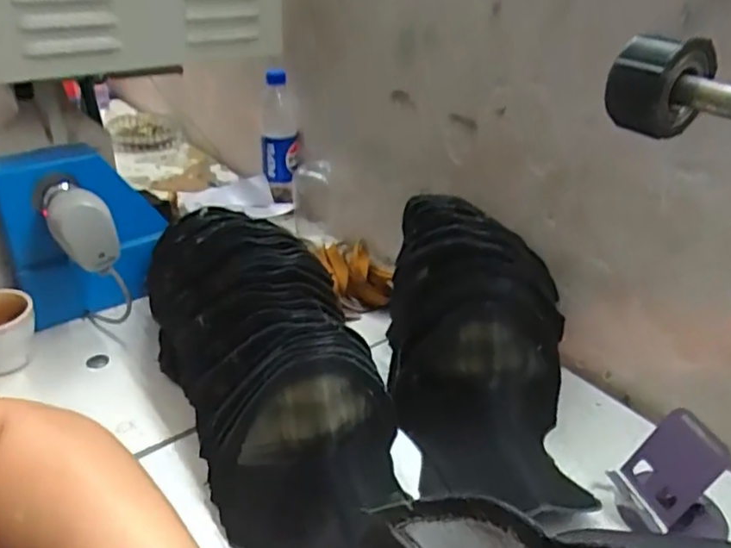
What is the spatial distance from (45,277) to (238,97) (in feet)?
1.150

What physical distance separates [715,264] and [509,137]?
22.1 cm

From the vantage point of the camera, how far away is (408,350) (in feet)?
1.887

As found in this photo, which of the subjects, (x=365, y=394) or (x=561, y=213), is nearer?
(x=365, y=394)

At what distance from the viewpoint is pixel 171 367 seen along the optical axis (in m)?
0.628

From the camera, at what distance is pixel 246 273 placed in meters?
0.511

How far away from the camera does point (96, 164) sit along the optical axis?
0.670 m

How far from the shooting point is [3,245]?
67.8 cm

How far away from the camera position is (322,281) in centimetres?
56.5

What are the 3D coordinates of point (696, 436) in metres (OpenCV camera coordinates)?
(0.251, 0.123, 0.466)

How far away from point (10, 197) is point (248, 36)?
1.042ft

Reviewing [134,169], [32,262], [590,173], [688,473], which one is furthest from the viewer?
[134,169]

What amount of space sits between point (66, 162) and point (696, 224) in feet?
2.035

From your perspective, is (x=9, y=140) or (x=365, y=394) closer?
(x=365, y=394)

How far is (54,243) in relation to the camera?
65.3 cm

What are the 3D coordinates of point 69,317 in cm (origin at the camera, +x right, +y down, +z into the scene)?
(-35.8, 5.3, 73.0)

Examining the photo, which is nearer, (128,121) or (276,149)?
(276,149)

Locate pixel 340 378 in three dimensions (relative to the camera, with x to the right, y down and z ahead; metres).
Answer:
(-0.019, 0.080, 0.463)

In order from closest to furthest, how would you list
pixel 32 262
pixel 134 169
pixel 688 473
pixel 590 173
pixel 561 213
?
1. pixel 688 473
2. pixel 590 173
3. pixel 561 213
4. pixel 32 262
5. pixel 134 169

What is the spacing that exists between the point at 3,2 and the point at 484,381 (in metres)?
0.547

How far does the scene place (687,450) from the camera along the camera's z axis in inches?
18.45

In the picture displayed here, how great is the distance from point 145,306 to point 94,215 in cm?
19.8

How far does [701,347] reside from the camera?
0.550 meters
